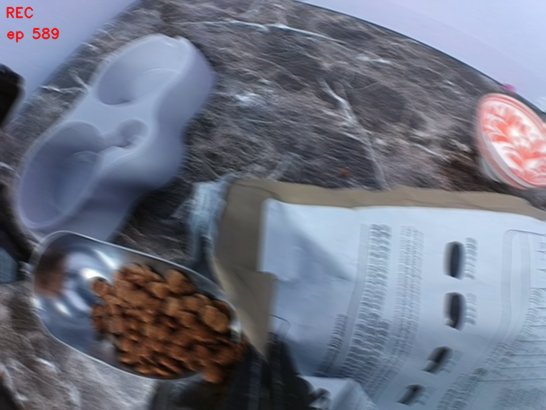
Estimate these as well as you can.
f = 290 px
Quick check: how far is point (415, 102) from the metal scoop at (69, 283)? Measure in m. 0.376 metres
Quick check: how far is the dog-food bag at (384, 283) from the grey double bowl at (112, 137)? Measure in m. 0.270 metres
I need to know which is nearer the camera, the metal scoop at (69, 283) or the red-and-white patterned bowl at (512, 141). the metal scoop
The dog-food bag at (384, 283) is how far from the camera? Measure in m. 0.138 metres
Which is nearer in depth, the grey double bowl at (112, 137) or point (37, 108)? the grey double bowl at (112, 137)
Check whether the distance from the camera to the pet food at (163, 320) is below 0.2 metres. yes
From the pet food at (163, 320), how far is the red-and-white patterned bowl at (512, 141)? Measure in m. 0.385 metres
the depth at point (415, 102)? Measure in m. 0.308 metres
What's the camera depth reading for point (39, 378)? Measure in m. 0.212 metres
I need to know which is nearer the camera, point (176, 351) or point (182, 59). point (176, 351)
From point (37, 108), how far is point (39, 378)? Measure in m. 0.416 metres
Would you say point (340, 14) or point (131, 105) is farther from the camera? point (340, 14)
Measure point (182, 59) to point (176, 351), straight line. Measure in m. 0.332 metres
